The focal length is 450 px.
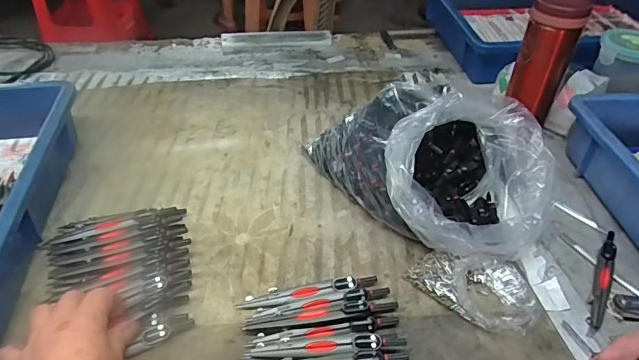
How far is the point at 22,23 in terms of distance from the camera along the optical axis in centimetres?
204.8

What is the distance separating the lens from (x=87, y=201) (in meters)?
0.522

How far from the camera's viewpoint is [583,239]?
0.493 meters

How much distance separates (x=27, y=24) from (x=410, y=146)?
2.258m

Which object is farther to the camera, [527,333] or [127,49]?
[127,49]

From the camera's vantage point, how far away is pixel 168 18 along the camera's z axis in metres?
2.401

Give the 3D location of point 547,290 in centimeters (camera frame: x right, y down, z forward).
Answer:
(22.3, 10.8, 43.9)

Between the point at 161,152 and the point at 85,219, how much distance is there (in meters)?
0.133

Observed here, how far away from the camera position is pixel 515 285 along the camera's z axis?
0.426 m

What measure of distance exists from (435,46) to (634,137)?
36.5 centimetres

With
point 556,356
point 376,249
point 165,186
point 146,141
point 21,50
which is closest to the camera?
point 556,356

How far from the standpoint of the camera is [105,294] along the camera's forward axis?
35.8 centimetres

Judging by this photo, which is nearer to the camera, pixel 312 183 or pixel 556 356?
pixel 556 356

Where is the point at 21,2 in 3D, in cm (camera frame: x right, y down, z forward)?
(-132.9, -79.1, 200.6)

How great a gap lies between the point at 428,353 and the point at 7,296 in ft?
1.212

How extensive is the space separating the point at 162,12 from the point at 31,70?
1825 millimetres

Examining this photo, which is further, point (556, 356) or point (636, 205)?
point (636, 205)

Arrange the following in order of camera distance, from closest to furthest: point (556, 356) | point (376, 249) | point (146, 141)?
point (556, 356), point (376, 249), point (146, 141)

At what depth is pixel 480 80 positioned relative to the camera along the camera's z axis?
0.722 meters

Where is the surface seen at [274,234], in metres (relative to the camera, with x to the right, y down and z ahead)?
(-0.049, 0.059, 0.489)

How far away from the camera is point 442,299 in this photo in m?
0.423

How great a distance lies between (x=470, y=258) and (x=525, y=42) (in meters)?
0.297

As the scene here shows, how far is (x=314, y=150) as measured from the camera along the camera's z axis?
566mm
